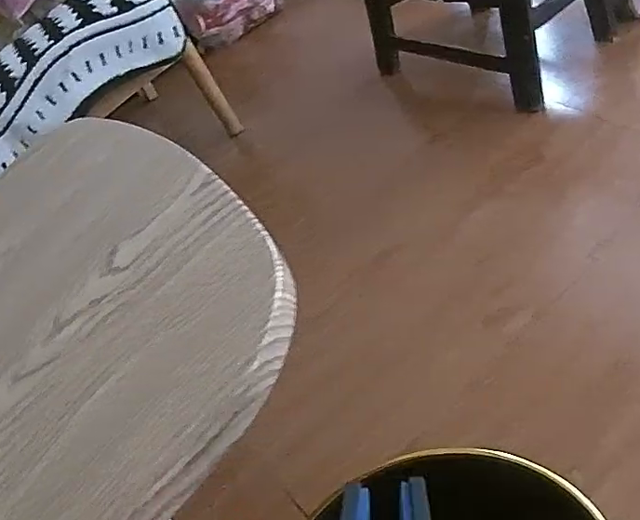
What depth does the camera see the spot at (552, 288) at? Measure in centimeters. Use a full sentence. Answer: The camera sees the spot at (552, 288) at a depth of 72.7 centimeters.
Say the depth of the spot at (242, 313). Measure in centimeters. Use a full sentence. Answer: Looking through the camera, the spot at (242, 313) is about 26.0 centimeters away.
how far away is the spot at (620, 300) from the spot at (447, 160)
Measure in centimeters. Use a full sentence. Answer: The distance separating the spot at (447, 160) and the spot at (620, 300) is roughly 41.8 centimeters.
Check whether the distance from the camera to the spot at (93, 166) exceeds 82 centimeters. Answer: No.
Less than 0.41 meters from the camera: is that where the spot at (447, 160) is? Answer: No.
